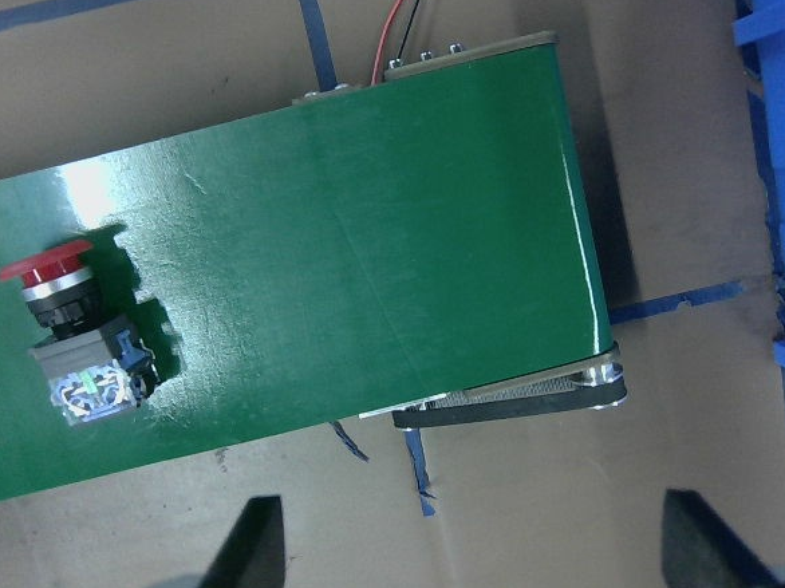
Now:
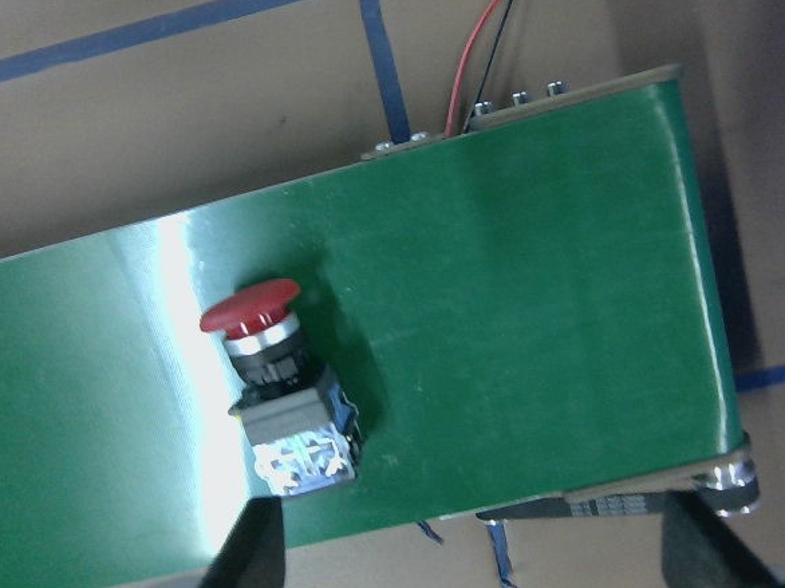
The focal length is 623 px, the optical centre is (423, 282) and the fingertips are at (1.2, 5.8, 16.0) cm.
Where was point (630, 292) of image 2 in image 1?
[513, 222]
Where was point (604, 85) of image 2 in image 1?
[494, 45]
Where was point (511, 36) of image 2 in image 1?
[426, 12]
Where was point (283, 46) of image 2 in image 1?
[227, 14]
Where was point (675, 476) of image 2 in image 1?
[556, 375]
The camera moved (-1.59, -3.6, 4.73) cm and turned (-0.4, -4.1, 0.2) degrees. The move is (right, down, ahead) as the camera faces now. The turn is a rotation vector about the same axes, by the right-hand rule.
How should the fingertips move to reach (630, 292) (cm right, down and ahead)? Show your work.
Match in image 1: (513, 222)
Lens distortion: small
With the camera's turn undone = (513, 222) rotated by (0.4, 4.1, -0.2) degrees = (559, 216)
Parallax in y = 216 - 292 = -76 px
Pixels from centre = 216 - 282 = -66 px
Depth = (focal length · move down - pixels from centre · move ahead) / parallax = (623 · (-3.6) - (-66) · 4.73) / (-76) = (-2242.8 - (-312.18)) / (-76) = -1930.62 / (-76) = 25.4 cm
Right of the camera = (x - centre x) · depth / focal length = (630 - 423) · 25.4 / 623 = 8.4 cm
Down from the camera = (y - centre y) · depth / focal length = (292 - 282) · 25.4 / 623 = 0.4 cm
Offset = (right, down, depth) - fingertips = (8.4, 0.4, 25.4) - (1.2, 5.8, 16.0) = (7.2, -5.4, 9.4) cm
Would closing now pinch that exact spot? no
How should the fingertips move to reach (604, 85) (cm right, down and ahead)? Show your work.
Match in image 1: (494, 45)
Lens distortion: small
With the camera's turn undone = (494, 45) rotated by (0.4, 4.1, -0.2) degrees = (539, 37)
Parallax in x = 539 - 604 = -65 px
Pixels from centre = 539 - 423 = 116 px
Depth = (focal length · move right - pixels from centre · move ahead) / parallax = (623 · (-1.59) - 116 · 4.73) / (-65) = (-990.57 - 548.68) / (-65) = -1539.25 / (-65) = 23.7 cm
Right of the camera = (x - centre x) · depth / focal length = (604 - 423) · 23.7 / 623 = 6.9 cm
Down from the camera = (y - centre y) · depth / focal length = (85 - 282) · 23.7 / 623 = -7.5 cm
Offset = (right, down, depth) - fingertips = (6.9, -7.5, 23.7) - (1.2, 5.8, 16.0) = (5.7, -13.3, 7.7) cm
Would closing now pinch that exact spot? no
